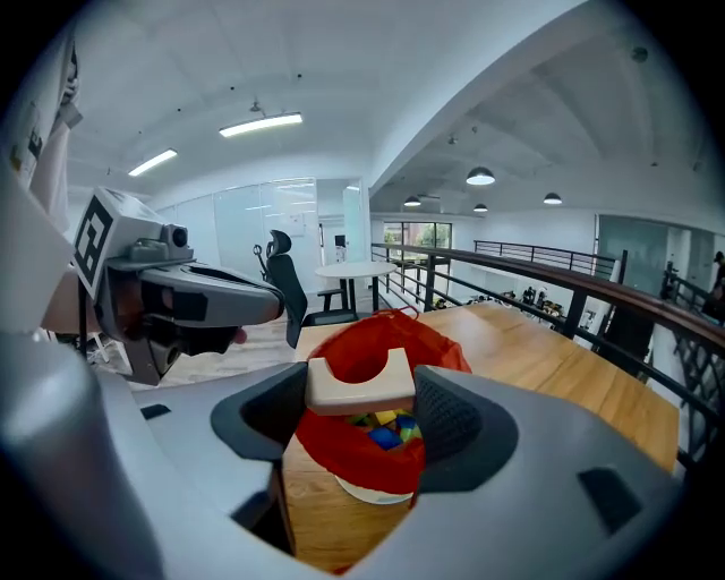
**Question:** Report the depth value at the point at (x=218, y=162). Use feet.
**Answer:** around 8.5 feet

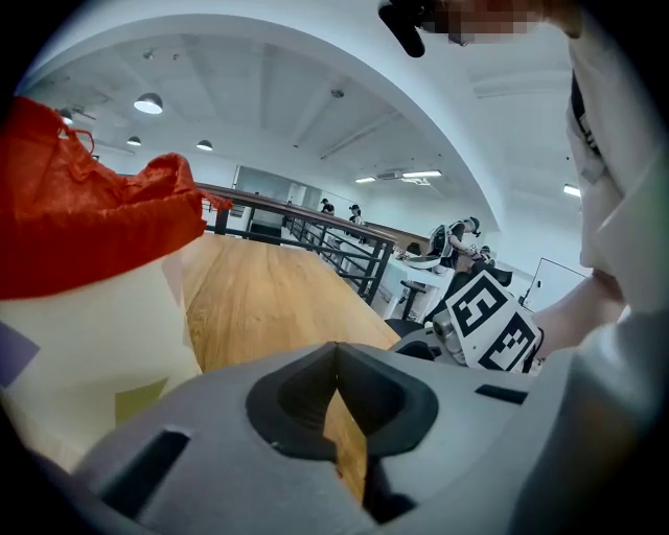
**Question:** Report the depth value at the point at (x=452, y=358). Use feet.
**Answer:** around 0.4 feet

